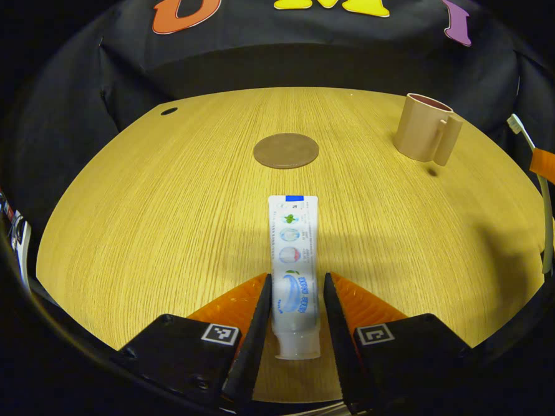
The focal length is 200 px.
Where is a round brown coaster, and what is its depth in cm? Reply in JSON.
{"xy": [285, 150], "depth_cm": 26.4}
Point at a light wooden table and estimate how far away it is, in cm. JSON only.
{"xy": [166, 218], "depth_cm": 18.2}
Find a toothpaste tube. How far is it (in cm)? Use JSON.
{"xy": [292, 262], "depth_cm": 13.1}
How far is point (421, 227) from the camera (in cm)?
17.9
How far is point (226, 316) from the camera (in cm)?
8.2
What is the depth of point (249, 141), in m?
0.284
